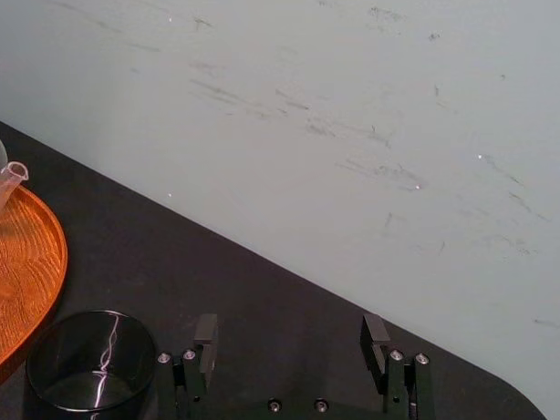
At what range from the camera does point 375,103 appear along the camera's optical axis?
350 millimetres

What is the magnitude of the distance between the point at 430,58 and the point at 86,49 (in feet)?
1.263

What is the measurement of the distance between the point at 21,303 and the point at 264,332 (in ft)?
0.649

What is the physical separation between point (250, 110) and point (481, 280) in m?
0.304

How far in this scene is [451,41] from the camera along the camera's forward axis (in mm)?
314

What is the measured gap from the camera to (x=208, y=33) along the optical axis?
0.377m

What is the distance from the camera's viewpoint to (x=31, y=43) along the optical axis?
44.8 centimetres

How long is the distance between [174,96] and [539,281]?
0.435m

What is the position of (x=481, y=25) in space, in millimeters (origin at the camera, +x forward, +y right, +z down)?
(304, 169, -156)

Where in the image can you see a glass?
[91, 363]

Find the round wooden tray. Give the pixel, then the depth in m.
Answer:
[20,267], 0.291 m

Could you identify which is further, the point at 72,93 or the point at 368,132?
the point at 72,93

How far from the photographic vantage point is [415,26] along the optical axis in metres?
0.319

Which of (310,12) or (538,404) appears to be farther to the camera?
(538,404)

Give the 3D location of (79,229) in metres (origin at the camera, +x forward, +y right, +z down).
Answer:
(0.365, -0.206, 0.020)

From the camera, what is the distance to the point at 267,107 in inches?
15.13

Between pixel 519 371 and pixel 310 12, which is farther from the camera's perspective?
pixel 519 371

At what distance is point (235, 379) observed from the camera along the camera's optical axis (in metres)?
0.278

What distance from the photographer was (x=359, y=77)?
1.138 feet
